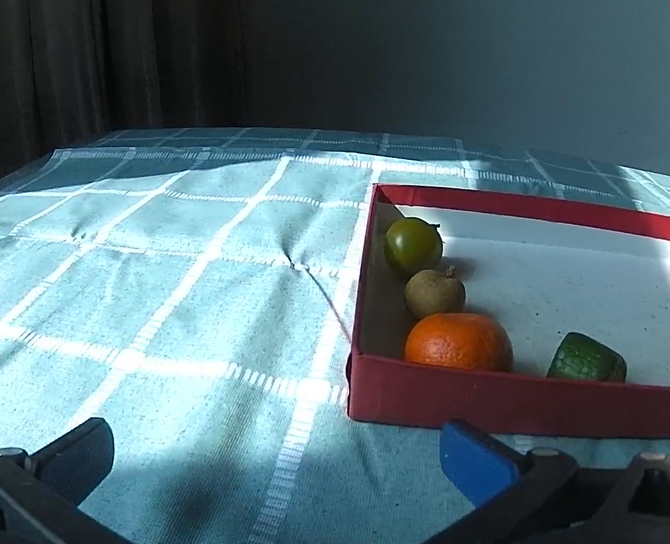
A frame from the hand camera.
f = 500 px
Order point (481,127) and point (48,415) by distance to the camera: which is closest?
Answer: point (48,415)
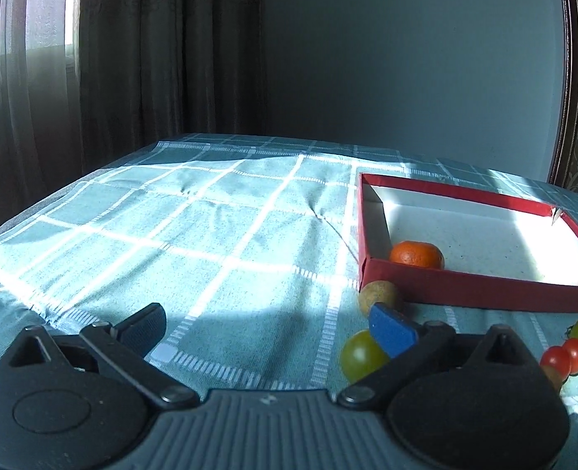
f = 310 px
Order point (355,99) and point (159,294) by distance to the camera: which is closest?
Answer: point (159,294)
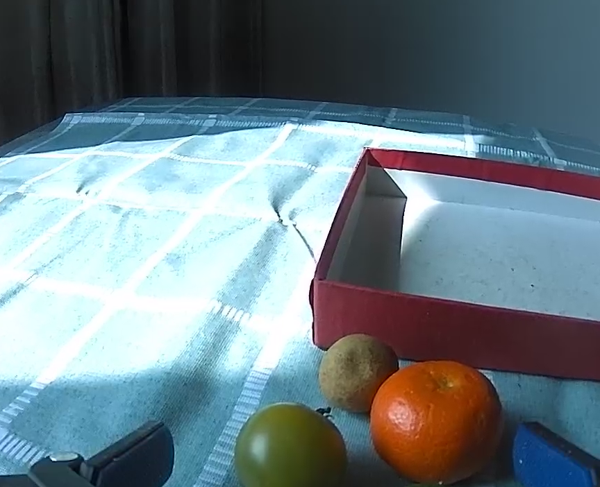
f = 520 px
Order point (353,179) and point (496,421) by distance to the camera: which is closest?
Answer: point (496,421)
